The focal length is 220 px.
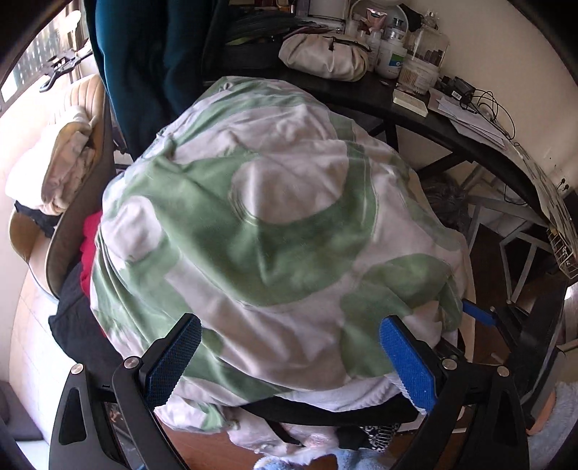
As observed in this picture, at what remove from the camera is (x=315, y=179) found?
0.168 meters

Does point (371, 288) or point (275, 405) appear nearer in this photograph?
point (371, 288)

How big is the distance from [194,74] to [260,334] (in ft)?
1.730

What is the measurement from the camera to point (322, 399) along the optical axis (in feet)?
0.517

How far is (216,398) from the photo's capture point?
0.146 meters

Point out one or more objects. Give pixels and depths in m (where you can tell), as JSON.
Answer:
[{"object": "black garment", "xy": [77, 325]}, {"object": "red knit", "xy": [88, 238]}, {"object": "green-and-white patterned garment", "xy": [274, 231], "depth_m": 0.146}]

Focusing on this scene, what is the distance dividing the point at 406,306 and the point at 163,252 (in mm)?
186

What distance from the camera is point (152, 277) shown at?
142 millimetres

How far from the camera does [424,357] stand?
67mm

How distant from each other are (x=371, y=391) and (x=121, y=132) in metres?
0.646

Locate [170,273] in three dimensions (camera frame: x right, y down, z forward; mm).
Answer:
(-83, 15, 139)

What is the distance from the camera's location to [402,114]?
34.8cm

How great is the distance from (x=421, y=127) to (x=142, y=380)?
0.534 m

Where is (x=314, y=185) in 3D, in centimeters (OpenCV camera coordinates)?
(2.0, -5.1, 16.6)

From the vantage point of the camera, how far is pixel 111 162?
1.310 ft

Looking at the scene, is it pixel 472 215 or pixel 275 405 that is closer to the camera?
pixel 275 405

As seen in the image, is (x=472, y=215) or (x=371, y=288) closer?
(x=371, y=288)

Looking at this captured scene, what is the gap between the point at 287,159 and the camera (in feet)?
0.565
